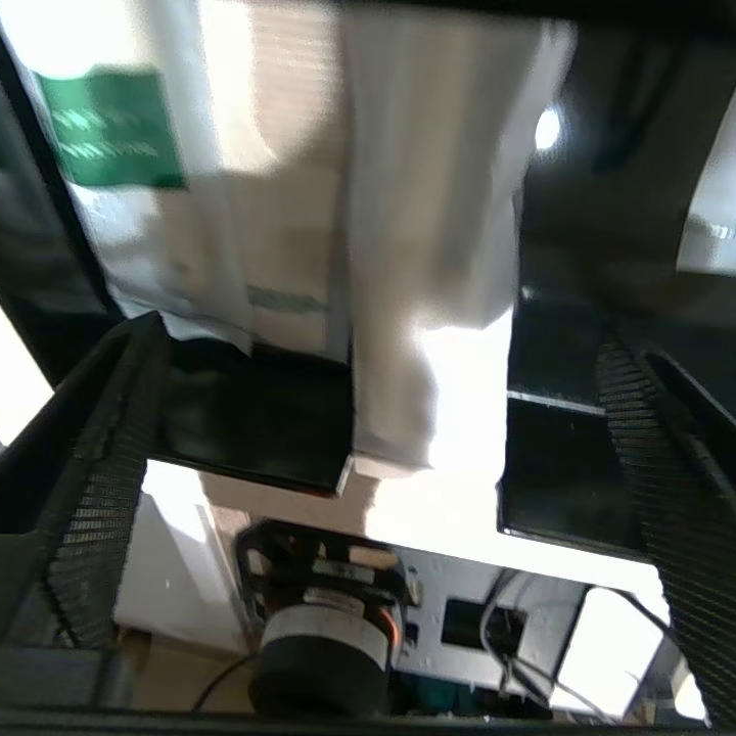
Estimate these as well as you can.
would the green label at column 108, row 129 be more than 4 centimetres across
No.

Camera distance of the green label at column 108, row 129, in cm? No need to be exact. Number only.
14

